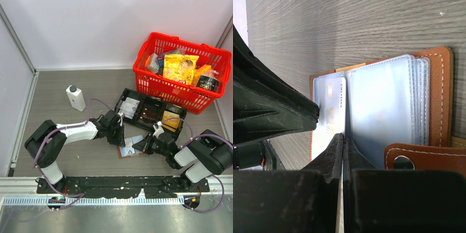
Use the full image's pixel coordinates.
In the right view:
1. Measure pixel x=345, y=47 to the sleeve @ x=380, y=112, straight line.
approximately 68 mm
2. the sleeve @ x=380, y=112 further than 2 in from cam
yep
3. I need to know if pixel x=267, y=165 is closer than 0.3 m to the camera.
nope
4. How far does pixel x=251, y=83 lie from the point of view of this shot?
approximately 143 mm
